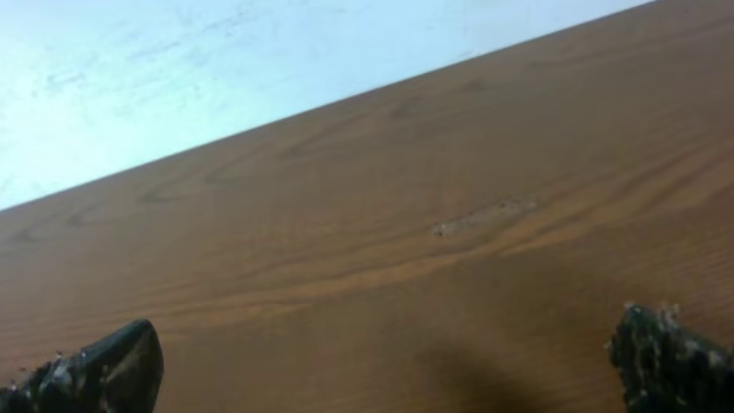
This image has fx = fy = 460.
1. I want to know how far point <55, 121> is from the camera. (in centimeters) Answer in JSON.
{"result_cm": 63}
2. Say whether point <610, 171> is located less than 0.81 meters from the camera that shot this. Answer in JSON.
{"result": true}
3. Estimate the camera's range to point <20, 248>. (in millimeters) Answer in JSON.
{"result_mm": 576}
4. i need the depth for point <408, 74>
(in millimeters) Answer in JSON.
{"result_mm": 591}
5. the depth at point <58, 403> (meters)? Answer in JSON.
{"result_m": 0.07}
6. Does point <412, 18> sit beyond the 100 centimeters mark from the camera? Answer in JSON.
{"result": false}
